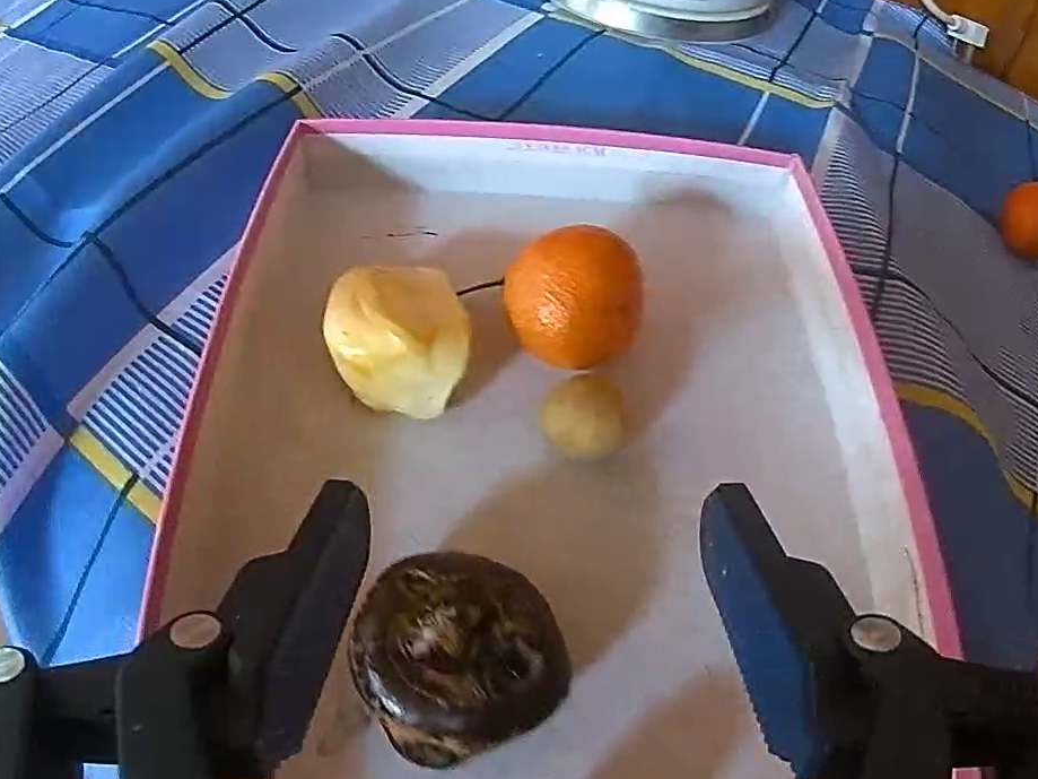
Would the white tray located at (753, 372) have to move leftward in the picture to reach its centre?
yes
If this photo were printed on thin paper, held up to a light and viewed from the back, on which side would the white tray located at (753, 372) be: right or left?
left
